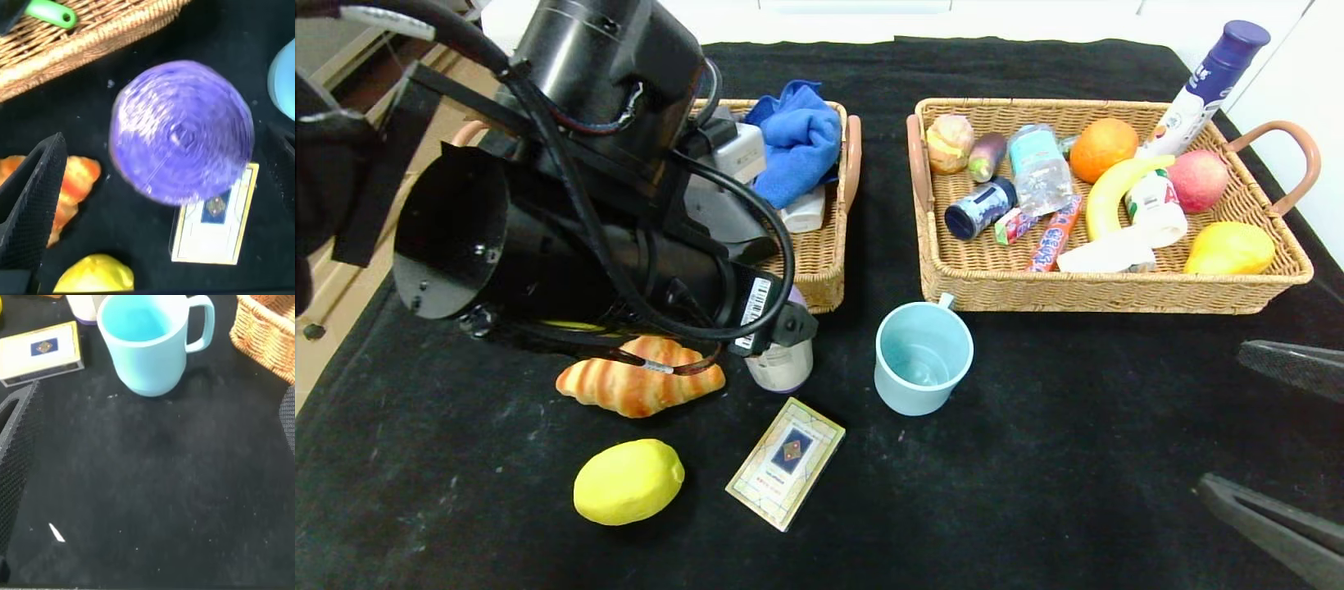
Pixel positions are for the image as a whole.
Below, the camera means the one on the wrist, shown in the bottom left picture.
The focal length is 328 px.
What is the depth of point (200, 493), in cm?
29.7
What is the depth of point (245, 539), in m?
0.27
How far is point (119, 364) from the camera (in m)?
0.31
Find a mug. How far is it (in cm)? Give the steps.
Pixel: (145, 323)
Edge pixels: (109, 295), (187, 358)
Span in pixels = sqrt((187 - 109)**2 + (358 - 295)**2) = 100 px
Real span ~ 9.4 cm
Depth = focal length * real span / span in pixels = 328 * 9.4 / 100 = 30.8 cm
